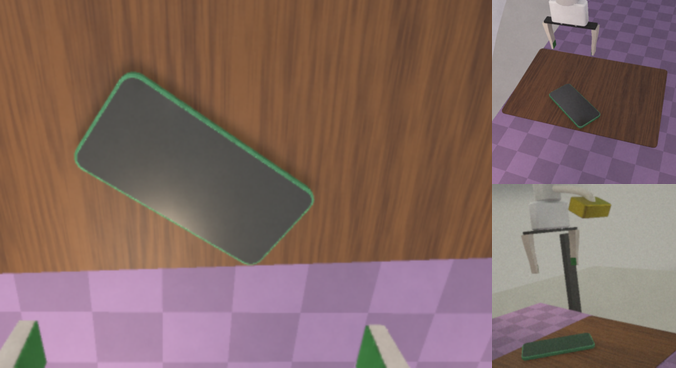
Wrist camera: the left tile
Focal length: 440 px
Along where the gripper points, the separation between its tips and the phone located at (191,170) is 16.9 cm.
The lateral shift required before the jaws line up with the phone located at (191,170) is 0.9 cm left.
